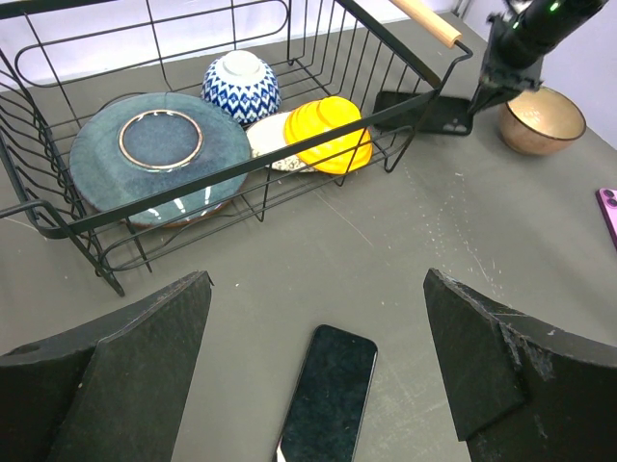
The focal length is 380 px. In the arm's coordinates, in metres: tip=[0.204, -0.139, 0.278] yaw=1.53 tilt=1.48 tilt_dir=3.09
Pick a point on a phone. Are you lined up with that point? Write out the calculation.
Phone: pixel (320, 432)
Spot straight below the gripper: (279, 404)
Gap right in the picture ≈ 0.039 m
Gap up in the picture ≈ -0.023 m
Picture right, in the arm's axes = (cos(yaw), sin(yaw)) = (cos(1.53), sin(1.53)) = (0.041, 0.999)
Picture up, in the arm's axes = (-sin(yaw), cos(yaw)) = (-0.999, 0.041)
Move = gap right × picture right + gap up × picture up = 0.039 × (0.041, 0.999) + (-0.023) × (-0.999, 0.041) = (0.025, 0.038) m
New position = tip + move = (0.204, -0.139) + (0.025, 0.038) = (0.229, -0.101) m
Length of the move = √(0.025² + 0.038²) = 0.045 m
Lined up (within 0.02 m)? 0.045 ≥ 0.02, so no
